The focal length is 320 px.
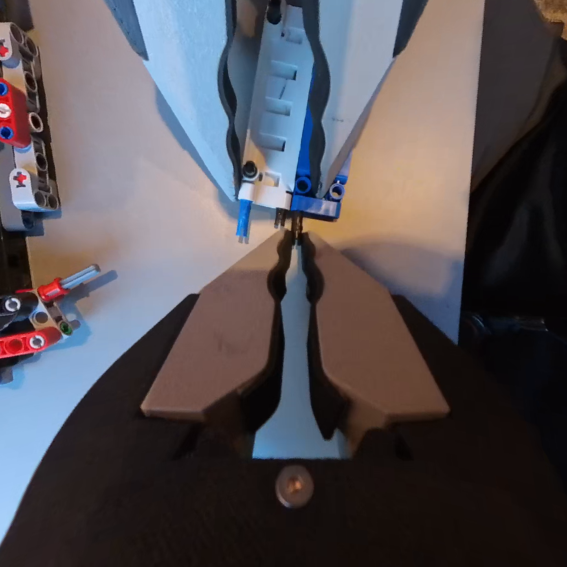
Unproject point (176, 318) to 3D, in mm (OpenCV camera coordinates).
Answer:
(-29, 9, 89)

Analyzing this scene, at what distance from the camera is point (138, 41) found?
0.284ft

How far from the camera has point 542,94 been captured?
0.208 metres

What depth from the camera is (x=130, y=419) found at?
6.6cm

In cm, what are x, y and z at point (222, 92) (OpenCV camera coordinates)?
(-1.9, -6.2, 9.9)

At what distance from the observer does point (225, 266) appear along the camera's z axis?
15.4cm

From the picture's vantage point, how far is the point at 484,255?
7.91 inches

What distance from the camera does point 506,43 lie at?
195 millimetres

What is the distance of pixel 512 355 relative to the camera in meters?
0.189

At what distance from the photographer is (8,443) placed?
0.158 m

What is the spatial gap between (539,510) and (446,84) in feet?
0.562

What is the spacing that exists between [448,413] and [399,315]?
2.9cm

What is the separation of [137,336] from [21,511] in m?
0.105

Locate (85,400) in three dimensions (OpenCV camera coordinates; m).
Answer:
(-0.041, 0.024, 0.070)

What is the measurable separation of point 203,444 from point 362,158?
5.48 inches

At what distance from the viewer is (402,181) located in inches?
6.04

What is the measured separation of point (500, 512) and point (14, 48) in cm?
20.0
